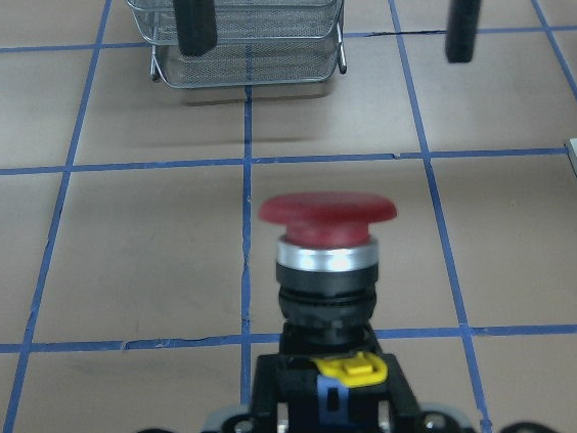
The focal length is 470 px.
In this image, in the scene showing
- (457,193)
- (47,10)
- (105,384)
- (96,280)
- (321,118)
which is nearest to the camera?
(105,384)

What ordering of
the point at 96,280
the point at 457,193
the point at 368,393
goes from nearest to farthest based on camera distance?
1. the point at 368,393
2. the point at 96,280
3. the point at 457,193

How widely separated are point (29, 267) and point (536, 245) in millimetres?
606

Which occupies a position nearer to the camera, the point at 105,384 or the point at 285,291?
the point at 285,291

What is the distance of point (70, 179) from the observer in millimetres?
624

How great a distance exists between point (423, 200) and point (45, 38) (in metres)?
0.64

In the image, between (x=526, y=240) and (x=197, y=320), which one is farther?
(x=526, y=240)

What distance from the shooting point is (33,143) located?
2.150ft

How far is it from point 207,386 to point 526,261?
1.279 ft

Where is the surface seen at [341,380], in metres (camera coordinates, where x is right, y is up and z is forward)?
(0.014, -0.043, 0.123)

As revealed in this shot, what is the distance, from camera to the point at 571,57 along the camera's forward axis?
72.2 cm

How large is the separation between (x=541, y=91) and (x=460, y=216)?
25.9cm

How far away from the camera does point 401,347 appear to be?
511 mm

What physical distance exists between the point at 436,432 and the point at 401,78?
662 mm

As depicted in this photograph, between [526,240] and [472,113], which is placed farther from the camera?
[472,113]

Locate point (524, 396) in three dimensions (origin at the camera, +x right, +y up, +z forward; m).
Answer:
(0.241, -0.184, 0.485)

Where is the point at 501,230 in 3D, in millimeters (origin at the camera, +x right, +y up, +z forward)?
(260, -17, 579)

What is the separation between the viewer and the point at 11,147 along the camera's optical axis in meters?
0.65

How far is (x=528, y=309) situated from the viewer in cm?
53.0

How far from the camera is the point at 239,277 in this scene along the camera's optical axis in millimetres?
553

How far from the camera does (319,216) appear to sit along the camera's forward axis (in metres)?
0.12

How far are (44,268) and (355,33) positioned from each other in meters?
0.56

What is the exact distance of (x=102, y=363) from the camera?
507mm
